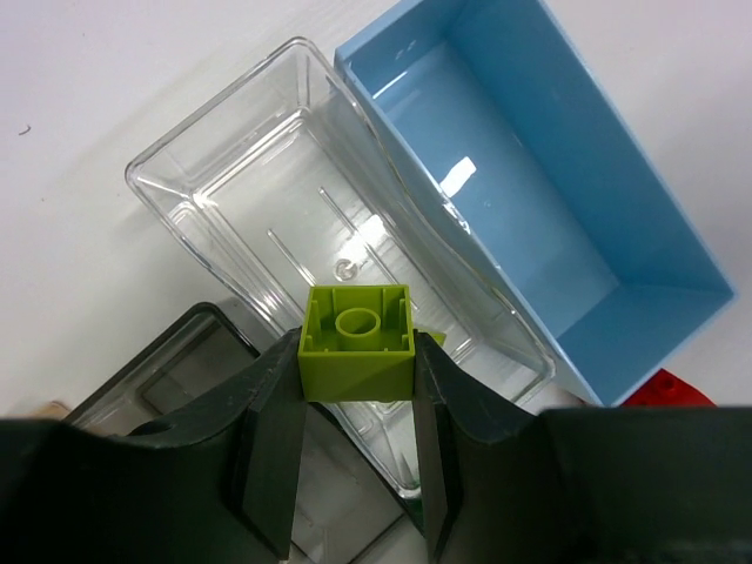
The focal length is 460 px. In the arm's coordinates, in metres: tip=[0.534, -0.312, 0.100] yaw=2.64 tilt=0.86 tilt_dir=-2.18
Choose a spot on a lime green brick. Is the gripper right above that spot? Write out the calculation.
Lime green brick: pixel (356, 353)
Going straight down, the gripper lands at: (359, 339)
Error right in the picture ≈ -0.002 m
Error up in the picture ≈ 0.000 m
Picture right, in the arm's axes = (cos(yaw), sin(yaw)) = (cos(2.64), sin(2.64)) = (-0.877, 0.481)
Picture up, in the arm's axes = (-sin(yaw), cos(yaw)) = (-0.481, -0.877)
Move = error right · picture right + error up · picture up = -0.002 · (-0.877, 0.481) + 0.000 · (-0.481, -0.877) = (0.002, -0.001) m
Target = tip + move = (0.534, -0.312) + (0.002, -0.001) = (0.536, -0.313) m
Distance to move = √(0.002² + (-0.001)²) = 0.002 m
Lined up (within 0.02 m)? 0.002 < 0.02, so yes
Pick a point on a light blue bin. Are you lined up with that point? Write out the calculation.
Light blue bin: pixel (510, 147)
Going straight down, the gripper lands at: (359, 339)
Error right in the picture ≈ 0.083 m
Error up in the picture ≈ 0.086 m
Picture right, in the arm's axes = (cos(yaw), sin(yaw)) = (cos(2.64), sin(2.64)) = (-0.877, 0.481)
Picture up, in the arm's axes = (-sin(yaw), cos(yaw)) = (-0.481, -0.877)
Move = error right · picture right + error up · picture up = 0.083 · (-0.877, 0.481) + 0.086 · (-0.481, -0.877) = (-0.114, -0.035) m
Target = tip + move = (0.534, -0.312) + (-0.114, -0.035) = (0.420, -0.347) m
Distance to move = √((-0.114)² + (-0.035)²) = 0.119 m
Lined up (within 0.02 m)? 0.119 ≥ 0.02, so no
